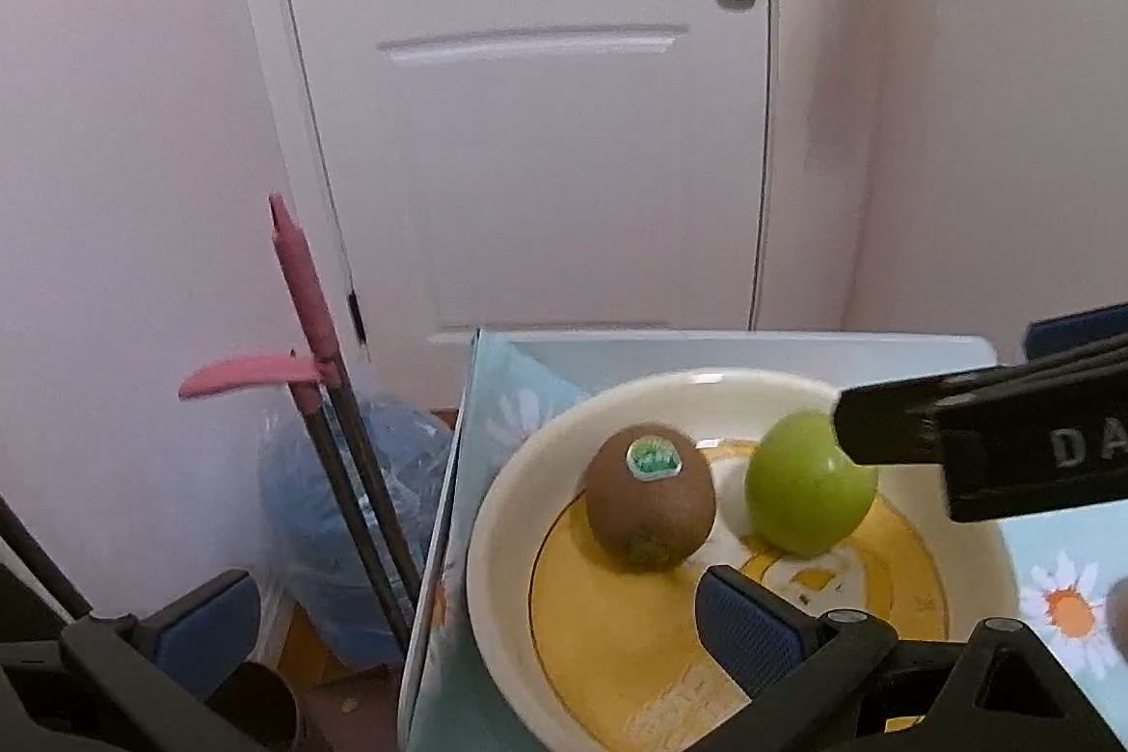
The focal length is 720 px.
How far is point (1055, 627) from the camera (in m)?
0.215
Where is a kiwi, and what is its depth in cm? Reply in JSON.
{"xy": [650, 500], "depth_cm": 24.8}
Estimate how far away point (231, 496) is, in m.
1.033
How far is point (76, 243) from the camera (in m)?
0.671
